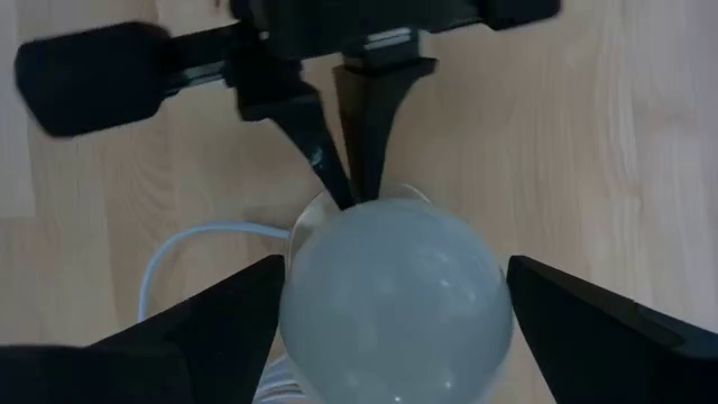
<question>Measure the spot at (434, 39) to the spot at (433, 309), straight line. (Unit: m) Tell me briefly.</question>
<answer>Roughly 0.193 metres.</answer>
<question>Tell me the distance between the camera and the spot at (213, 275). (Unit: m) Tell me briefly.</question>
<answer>The camera is 0.224 metres from the spot at (213, 275).</answer>
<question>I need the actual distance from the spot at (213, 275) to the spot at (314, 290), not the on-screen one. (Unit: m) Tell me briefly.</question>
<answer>Roughly 0.152 metres in a straight line.</answer>
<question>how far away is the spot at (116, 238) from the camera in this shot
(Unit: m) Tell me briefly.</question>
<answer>The camera is 0.222 metres from the spot at (116, 238).</answer>
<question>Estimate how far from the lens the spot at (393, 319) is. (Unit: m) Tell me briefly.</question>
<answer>About 0.091 metres.</answer>
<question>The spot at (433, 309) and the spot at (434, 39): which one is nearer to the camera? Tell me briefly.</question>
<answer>Should be the spot at (433, 309).</answer>
